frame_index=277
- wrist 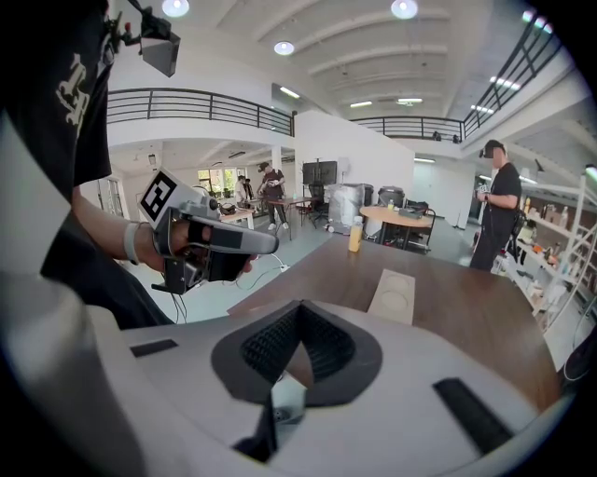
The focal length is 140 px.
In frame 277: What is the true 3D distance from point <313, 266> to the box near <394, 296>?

0.35 meters

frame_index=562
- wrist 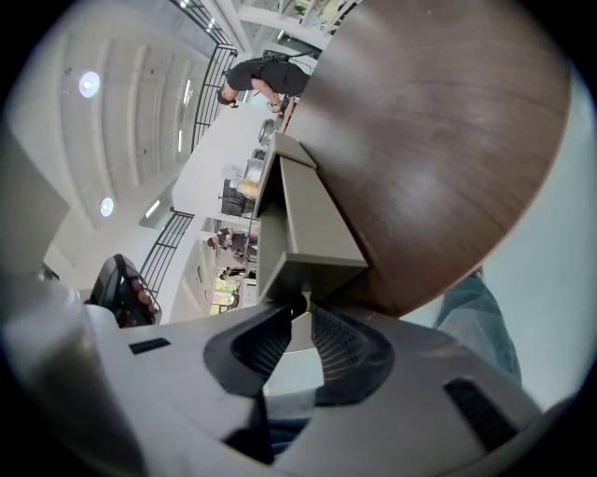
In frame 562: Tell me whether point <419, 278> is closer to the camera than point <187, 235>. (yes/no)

Yes

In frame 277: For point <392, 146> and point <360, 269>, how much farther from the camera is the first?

2.39 meters

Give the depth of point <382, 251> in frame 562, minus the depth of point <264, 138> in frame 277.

-3.84 meters

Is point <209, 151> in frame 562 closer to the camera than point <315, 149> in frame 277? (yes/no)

Yes

